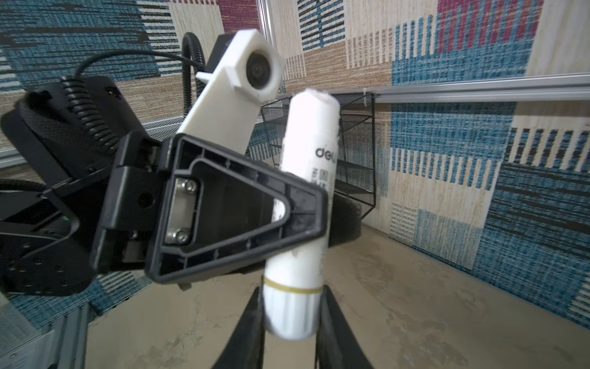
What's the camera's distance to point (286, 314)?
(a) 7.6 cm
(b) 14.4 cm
a
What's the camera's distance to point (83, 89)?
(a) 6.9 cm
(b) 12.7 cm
b
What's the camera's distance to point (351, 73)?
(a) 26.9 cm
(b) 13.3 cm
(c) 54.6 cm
c
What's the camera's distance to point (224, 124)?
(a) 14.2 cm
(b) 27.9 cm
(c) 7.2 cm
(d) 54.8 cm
a
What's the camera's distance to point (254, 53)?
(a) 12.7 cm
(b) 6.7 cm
a
